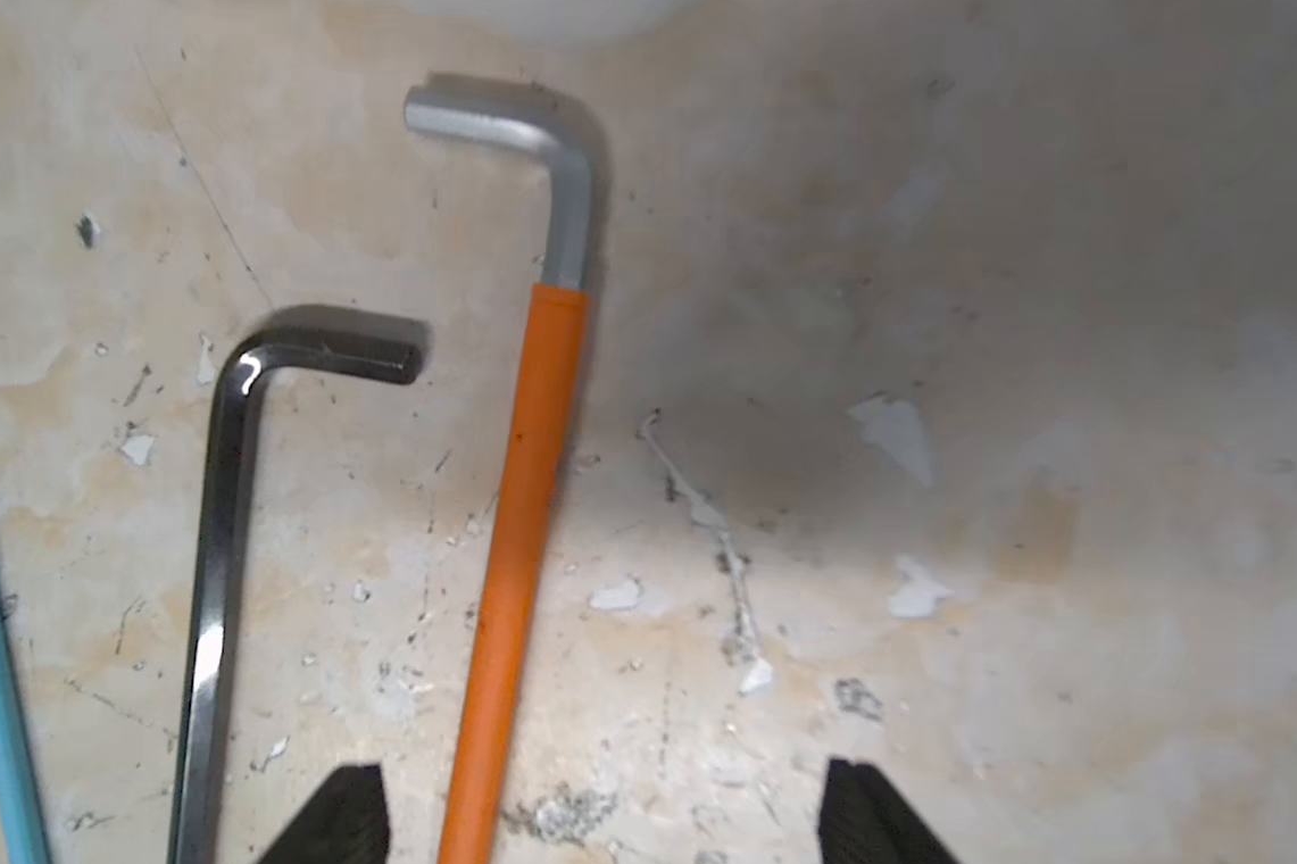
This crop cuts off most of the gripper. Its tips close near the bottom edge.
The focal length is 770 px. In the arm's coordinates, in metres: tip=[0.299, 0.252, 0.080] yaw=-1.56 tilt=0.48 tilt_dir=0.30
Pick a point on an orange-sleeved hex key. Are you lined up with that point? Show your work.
Orange-sleeved hex key: at (481, 111)
Spot straight below the gripper: (613, 643)
Gap right in the image ~ -0.027 m
Gap up in the image ~ 0.098 m
Image right, in the arm's axes = (cos(yaw), sin(yaw)) = (cos(-1.56), sin(-1.56)) = (0.011, -1.000)
Image up, in the arm's axes = (-sin(yaw), cos(yaw)) = (1.000, 0.011)
Move = gap right * image right + gap up * image up = -0.027 * (0.011, -1.000) + 0.098 * (1.000, 0.011) = (0.098, 0.028) m
New position = tip + move = (0.299, 0.252) + (0.098, 0.028) = (0.397, 0.280) m
Distance to move = sqrt(0.098**2 + 0.028**2) = 0.102 m
Lined up (within 0.02 m)? 0.102 >= 0.02, so no
